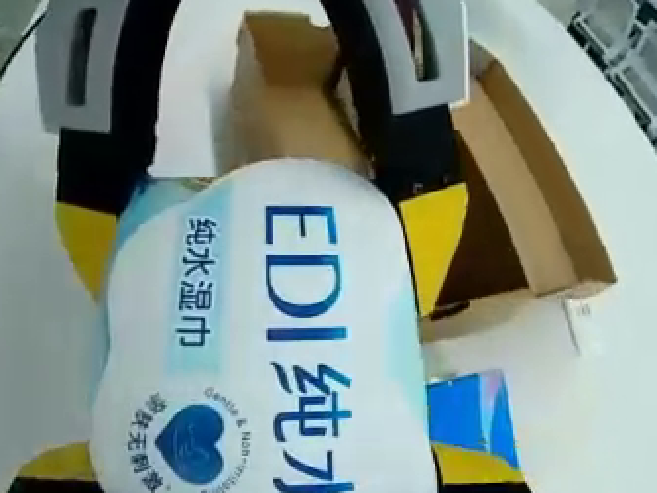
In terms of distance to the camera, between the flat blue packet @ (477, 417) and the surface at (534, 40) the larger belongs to the surface at (534, 40).
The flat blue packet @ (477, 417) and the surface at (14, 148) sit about 43.0 centimetres from each other.
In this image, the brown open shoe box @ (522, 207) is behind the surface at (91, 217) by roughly 23.2 centimetres.
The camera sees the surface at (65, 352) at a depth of 23.3 centimetres.
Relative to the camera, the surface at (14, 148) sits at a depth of 29.3 centimetres.
